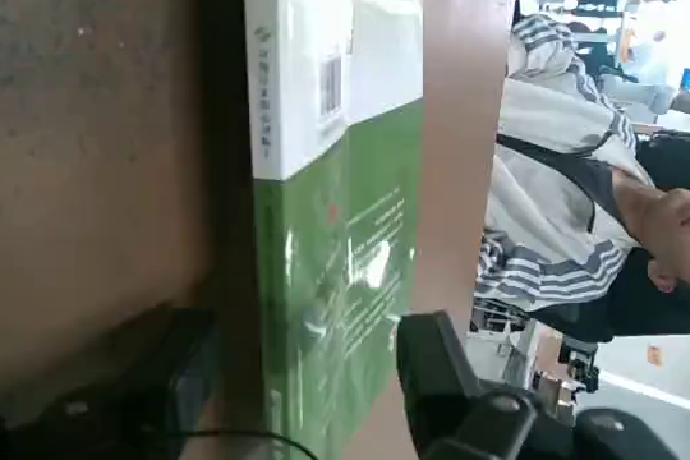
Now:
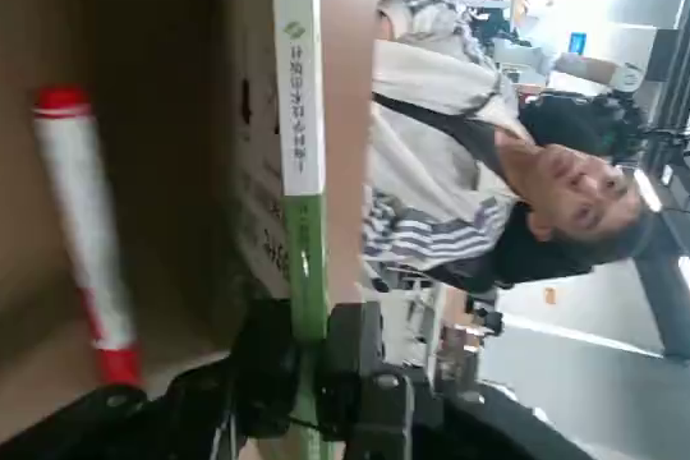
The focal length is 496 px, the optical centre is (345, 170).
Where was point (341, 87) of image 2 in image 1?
[475, 124]
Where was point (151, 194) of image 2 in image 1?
hidden
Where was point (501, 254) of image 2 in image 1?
[614, 303]
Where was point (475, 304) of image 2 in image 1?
[572, 354]
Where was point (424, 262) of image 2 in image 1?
[532, 303]
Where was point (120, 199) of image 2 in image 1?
hidden
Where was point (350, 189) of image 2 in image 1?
[473, 224]
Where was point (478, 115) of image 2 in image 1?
[593, 155]
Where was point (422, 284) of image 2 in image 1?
[512, 327]
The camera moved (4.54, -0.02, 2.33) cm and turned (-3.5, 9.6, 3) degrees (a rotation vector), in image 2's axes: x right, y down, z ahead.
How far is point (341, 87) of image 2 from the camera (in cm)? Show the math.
Match in image 1: (475, 124)
Lens distortion: small
With the camera's turn undone = (475, 124) rotated by (3.5, -9.6, -3) degrees = (387, 90)
Parallax in x = 387 - 341 = 46 px
Pixels from centre = 387 - 345 = 42 px
Depth = (focal length * move right - pixels from centre * move ahead) / parallax = (496 * 4.54 - 42 * 2.33) / 46 = (2251.84 - 97.86) / 46 = 2153.98 / 46 = 46.8 cm
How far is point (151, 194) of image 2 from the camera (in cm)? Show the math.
Match in image 1: hidden, so can't triangulate
Depth by eye ≈ 23.6 cm
